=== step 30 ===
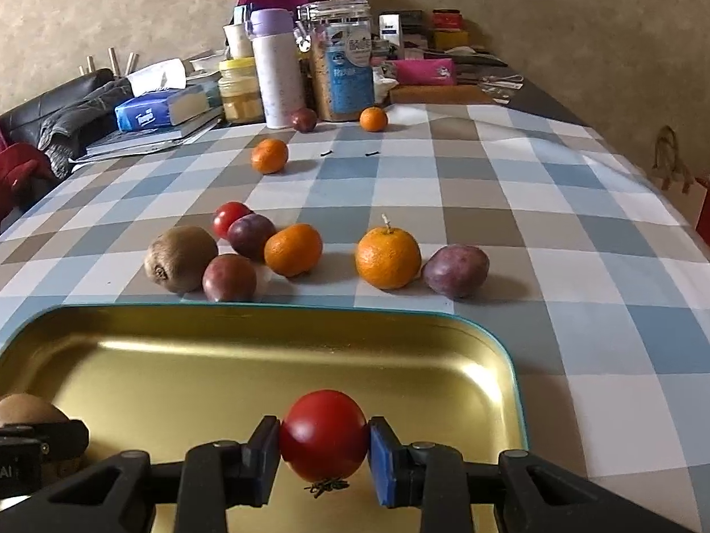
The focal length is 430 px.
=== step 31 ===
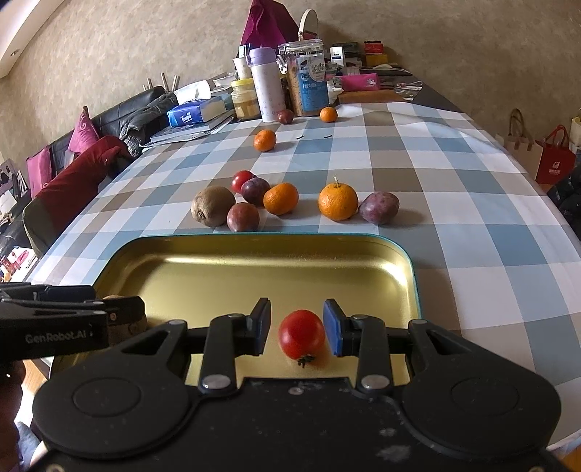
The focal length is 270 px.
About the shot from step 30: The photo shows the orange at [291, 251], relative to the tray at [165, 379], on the right.
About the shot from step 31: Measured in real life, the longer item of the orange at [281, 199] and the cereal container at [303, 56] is the cereal container.
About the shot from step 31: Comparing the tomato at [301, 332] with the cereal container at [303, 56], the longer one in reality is the cereal container.
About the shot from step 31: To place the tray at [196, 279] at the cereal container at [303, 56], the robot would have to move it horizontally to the right in the image.
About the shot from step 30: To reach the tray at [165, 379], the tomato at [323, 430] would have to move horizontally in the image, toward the left.
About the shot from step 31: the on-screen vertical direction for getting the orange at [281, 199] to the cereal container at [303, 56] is up
